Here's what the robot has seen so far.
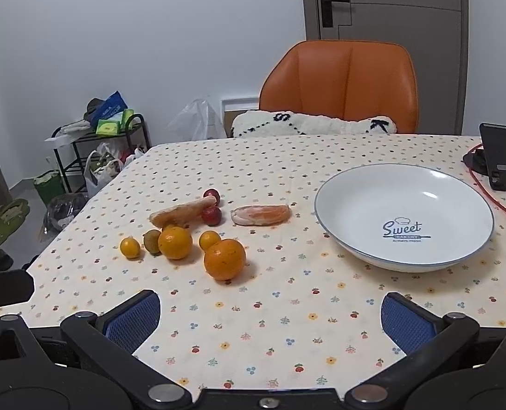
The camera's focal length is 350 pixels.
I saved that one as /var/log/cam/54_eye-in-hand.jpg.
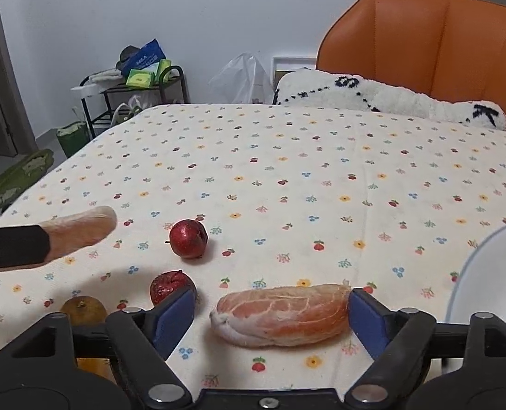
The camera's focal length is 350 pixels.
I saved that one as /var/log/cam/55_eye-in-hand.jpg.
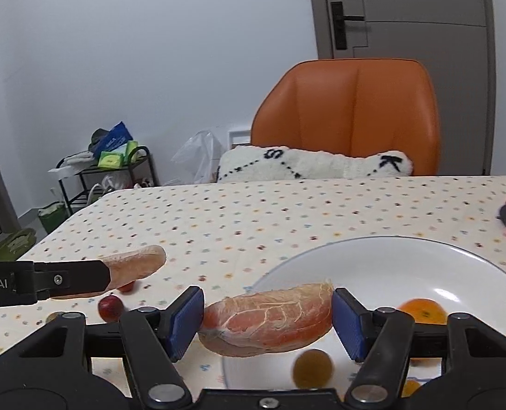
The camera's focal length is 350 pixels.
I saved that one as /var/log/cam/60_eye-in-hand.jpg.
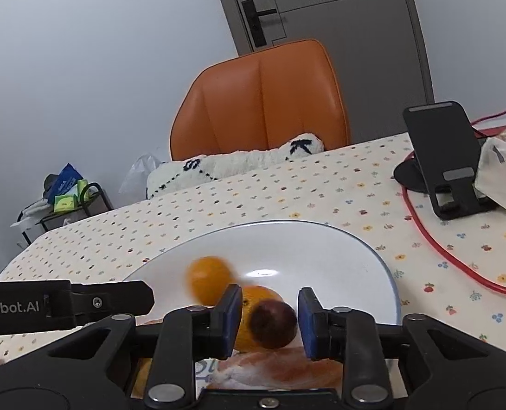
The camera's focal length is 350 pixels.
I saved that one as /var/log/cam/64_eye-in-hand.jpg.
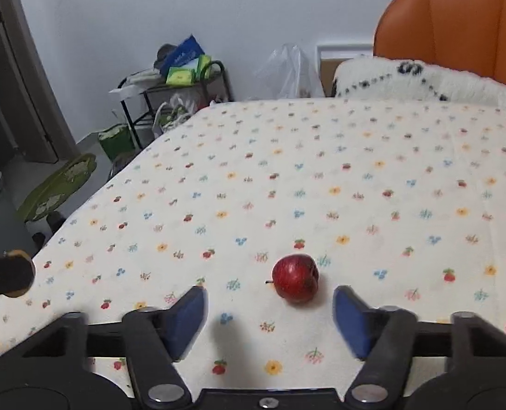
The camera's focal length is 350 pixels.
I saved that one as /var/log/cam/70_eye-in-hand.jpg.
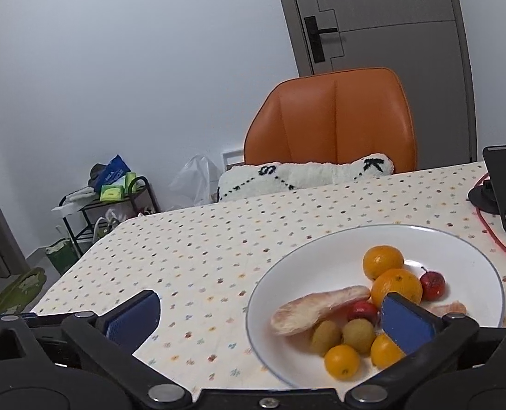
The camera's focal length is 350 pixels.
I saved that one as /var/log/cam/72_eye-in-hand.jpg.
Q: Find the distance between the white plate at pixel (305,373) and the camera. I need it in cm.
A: 22.2 cm
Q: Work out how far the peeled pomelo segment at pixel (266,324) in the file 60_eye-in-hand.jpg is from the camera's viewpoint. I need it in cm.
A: 12.0 cm
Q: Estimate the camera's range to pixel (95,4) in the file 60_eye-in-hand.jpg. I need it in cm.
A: 162.1 cm
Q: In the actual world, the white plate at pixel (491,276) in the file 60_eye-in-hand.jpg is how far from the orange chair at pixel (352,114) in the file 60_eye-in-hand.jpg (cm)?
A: 63.6 cm
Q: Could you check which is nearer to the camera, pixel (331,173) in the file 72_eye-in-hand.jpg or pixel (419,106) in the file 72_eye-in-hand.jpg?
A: pixel (331,173) in the file 72_eye-in-hand.jpg
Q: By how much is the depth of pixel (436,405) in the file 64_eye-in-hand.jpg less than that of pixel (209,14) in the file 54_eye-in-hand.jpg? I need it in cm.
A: 160.2 cm
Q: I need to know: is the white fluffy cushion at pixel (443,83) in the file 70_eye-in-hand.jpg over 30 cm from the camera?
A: yes
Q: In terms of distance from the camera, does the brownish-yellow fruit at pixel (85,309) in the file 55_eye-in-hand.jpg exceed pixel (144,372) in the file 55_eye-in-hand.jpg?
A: yes
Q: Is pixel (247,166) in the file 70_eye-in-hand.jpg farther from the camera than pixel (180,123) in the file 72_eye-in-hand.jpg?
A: no
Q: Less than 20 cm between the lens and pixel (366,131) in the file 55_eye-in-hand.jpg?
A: no
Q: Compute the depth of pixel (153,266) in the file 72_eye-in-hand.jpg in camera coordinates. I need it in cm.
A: 46.4 cm
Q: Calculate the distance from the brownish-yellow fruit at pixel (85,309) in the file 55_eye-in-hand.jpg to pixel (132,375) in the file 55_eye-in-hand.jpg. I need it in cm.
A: 11.6 cm
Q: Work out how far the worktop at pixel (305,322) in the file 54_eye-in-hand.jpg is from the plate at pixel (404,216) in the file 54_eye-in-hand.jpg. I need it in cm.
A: 19.3 cm
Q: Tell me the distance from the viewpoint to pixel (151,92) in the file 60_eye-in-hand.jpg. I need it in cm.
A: 179.9 cm
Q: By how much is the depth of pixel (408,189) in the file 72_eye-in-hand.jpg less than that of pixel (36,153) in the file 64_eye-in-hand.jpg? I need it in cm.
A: 137.5 cm
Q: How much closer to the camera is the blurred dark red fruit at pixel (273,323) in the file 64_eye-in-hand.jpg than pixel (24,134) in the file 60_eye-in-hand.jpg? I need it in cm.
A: 203.5 cm
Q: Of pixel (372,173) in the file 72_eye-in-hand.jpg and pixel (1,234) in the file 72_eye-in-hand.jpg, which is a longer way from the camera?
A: pixel (1,234) in the file 72_eye-in-hand.jpg
